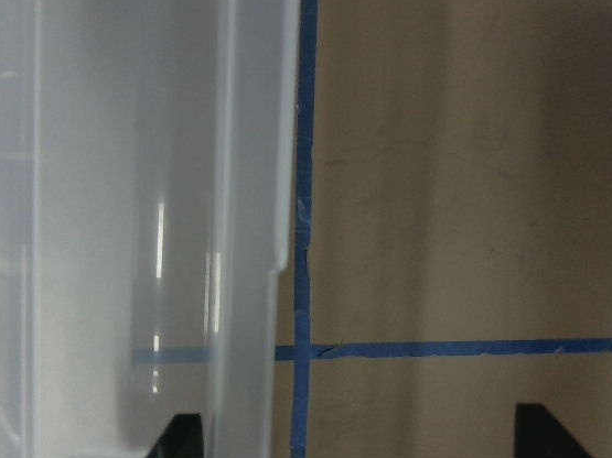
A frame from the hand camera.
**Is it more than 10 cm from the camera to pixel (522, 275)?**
yes

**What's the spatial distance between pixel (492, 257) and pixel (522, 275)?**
roughly 2.5 cm

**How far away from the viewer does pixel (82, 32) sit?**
roughly 28.5 cm

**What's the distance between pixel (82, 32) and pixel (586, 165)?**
roughly 31.7 cm

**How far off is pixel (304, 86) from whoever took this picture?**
roughly 30.8 cm

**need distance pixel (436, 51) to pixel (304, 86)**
roughly 8.4 cm

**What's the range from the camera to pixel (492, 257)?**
roughly 33.1 cm

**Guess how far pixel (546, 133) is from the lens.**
roughly 32.7 cm

